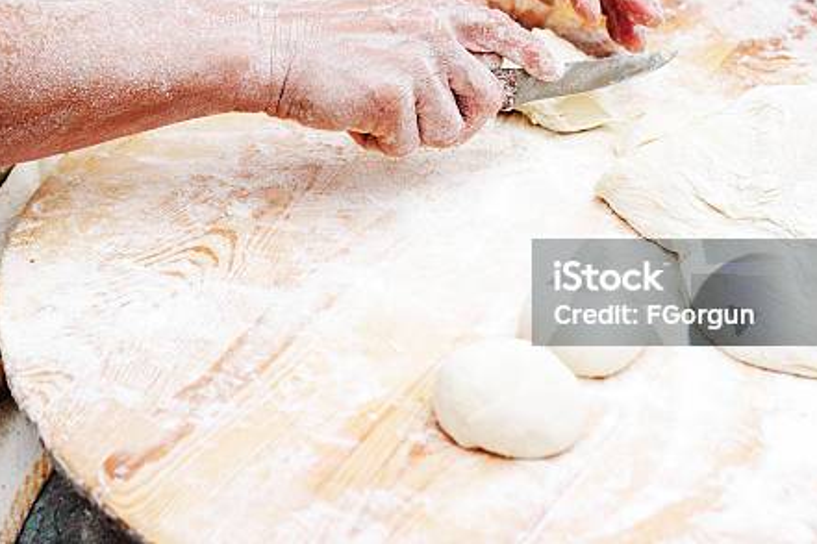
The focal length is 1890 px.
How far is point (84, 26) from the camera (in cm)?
106.2
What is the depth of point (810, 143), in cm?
113.1
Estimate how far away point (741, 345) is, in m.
1.04
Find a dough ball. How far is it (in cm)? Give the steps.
Pixel: (510, 400)
Edges: (436, 383), (586, 419)
Apparent span = √((586 − 436)² + (419 − 383)²) = 154 px
Actual span ≈ 8.0 cm
Distance = focal length × actual span / apparent span = 1890 × 8.0 / 154 = 98.2 cm
